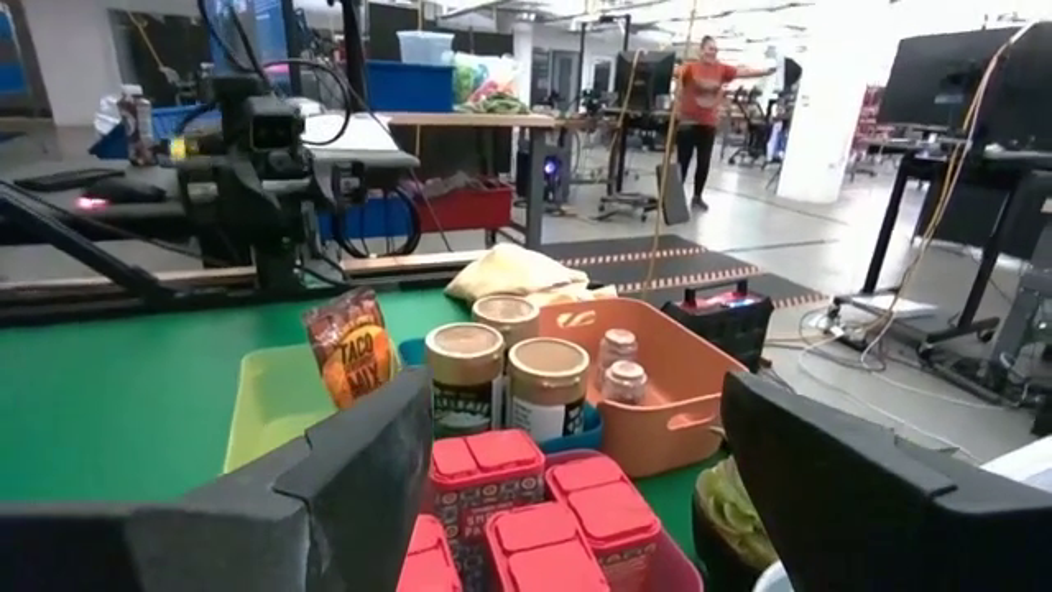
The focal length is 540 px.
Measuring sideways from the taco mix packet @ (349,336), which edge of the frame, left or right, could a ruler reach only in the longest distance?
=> Right
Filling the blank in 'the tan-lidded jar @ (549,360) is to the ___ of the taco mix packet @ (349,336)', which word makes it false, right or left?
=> Left
